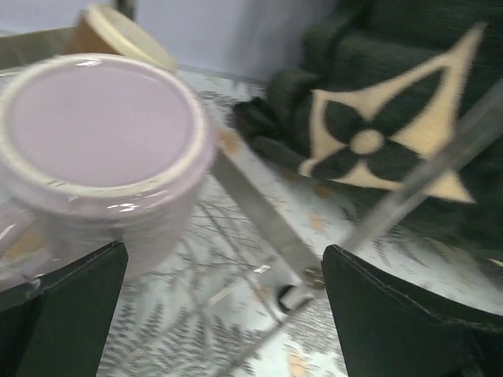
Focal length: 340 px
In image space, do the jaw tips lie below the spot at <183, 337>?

No.

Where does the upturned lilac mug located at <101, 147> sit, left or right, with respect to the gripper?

To grasp the upturned lilac mug located at <101, 147>, the jaws have to slide left.

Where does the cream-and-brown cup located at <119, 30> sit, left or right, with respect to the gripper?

To grasp the cream-and-brown cup located at <119, 30>, the jaws have to slide left.

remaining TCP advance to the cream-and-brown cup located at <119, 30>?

The forward offset of the cream-and-brown cup located at <119, 30> from the gripper's fingertips along the gripper's pointing direction is 4.7 in.

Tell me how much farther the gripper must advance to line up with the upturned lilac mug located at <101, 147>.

Along the gripper's pointing direction, the upturned lilac mug located at <101, 147> lies ahead of the fingertips by 1.1 in.

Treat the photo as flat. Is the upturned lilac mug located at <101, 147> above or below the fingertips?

The upturned lilac mug located at <101, 147> appears above the fingertips in the photo.

